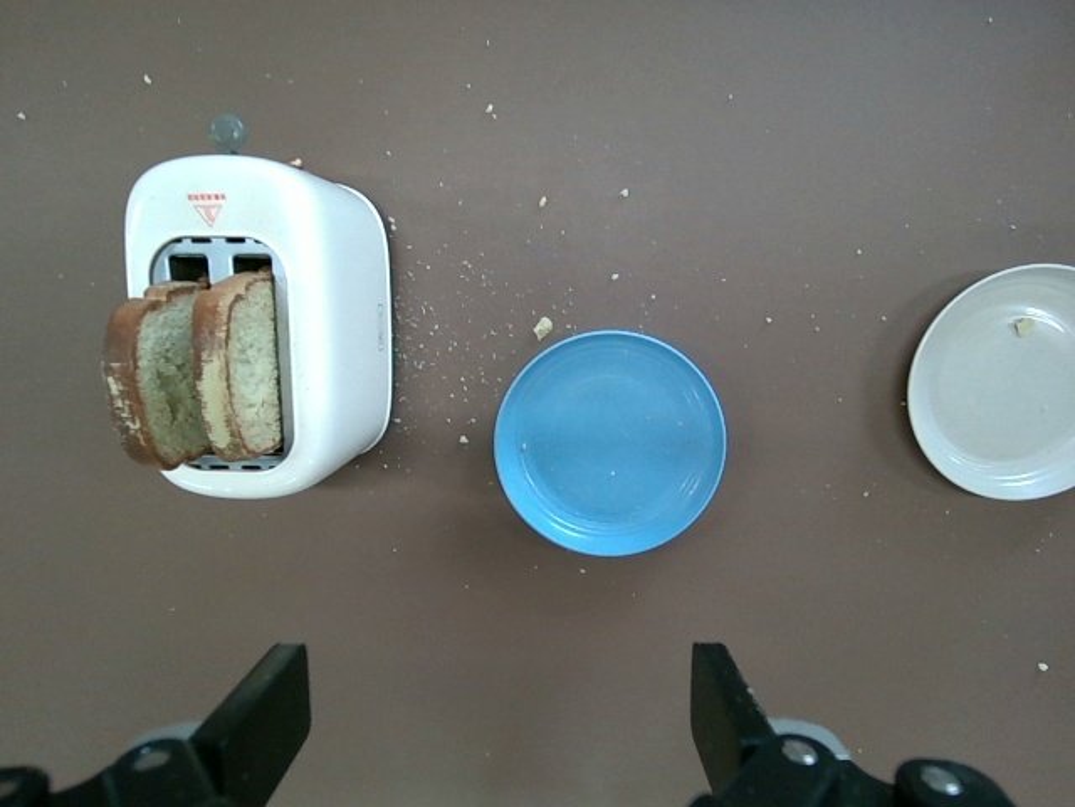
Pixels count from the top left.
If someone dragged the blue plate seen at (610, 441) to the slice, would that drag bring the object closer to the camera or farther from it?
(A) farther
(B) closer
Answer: (B)
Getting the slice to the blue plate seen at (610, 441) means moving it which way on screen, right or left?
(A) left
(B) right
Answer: (B)
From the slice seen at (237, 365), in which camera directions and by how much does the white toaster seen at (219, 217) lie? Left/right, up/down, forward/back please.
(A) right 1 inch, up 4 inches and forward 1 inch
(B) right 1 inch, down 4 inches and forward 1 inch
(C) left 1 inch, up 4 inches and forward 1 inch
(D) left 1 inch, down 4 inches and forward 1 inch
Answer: (C)
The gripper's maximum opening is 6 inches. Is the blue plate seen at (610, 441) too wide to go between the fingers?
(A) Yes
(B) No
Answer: (A)
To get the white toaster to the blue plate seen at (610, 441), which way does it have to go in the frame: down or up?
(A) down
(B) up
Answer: (A)
